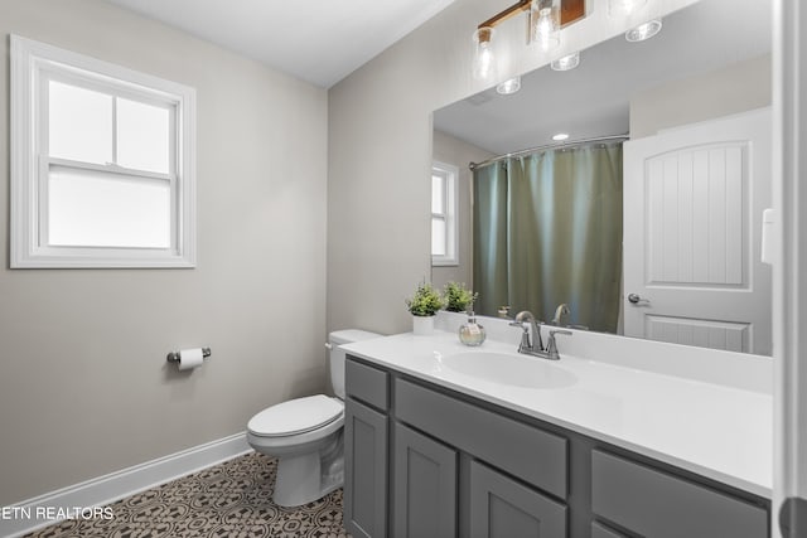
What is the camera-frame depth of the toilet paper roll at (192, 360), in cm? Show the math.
Opposite edges: (179, 358), (204, 358)
Actual size across the view ≈ 14.0 cm
Size in the image = 204 − 179 = 25 px
Focal length ≈ 360 px
Distance = focal length × actual size / size in the image = 360 × 14.0 / 25 = 201.6 cm
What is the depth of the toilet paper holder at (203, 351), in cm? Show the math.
Opposite edges: (166, 358), (211, 353)
Actual size across the view ≈ 25.6 cm
Size in the image = √((211 − 166)² + (358 − 353)²) = 45 px
Distance = focal length × actual size / size in the image = 360 × 25.6 / 45 = 204.8 cm
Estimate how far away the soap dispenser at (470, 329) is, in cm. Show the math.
Opposite edges: (471, 311), (471, 346)
Actual size across the view ≈ 15.6 cm
Size in the image = 346 − 311 = 35 px
Distance = focal length × actual size / size in the image = 360 × 15.6 / 35 = 160.5 cm
